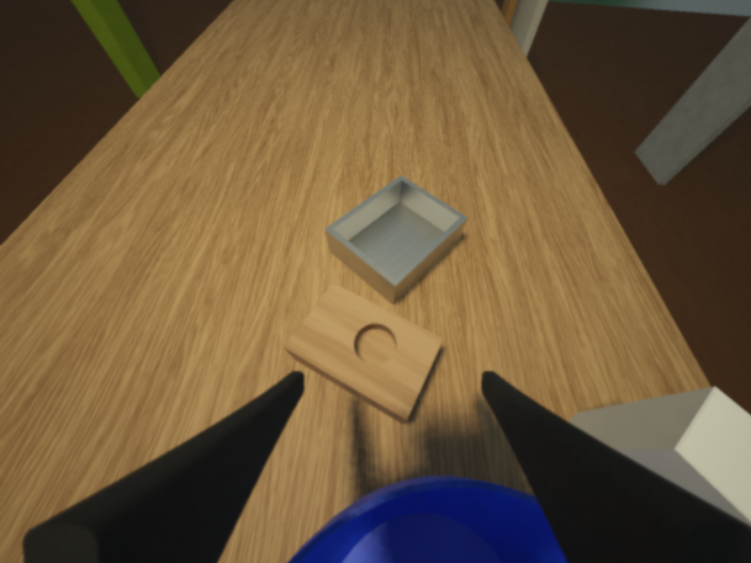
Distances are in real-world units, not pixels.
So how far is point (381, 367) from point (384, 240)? 6 in
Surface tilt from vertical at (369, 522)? 26°
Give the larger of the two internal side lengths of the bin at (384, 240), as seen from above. 4 in
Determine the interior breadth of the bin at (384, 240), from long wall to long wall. 3 in
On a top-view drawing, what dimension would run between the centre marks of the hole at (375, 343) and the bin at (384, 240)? 5 in
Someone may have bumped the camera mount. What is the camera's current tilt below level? 60°
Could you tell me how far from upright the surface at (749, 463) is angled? 90°
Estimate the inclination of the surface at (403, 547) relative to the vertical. 90°
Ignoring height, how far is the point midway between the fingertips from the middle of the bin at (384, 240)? 6 in
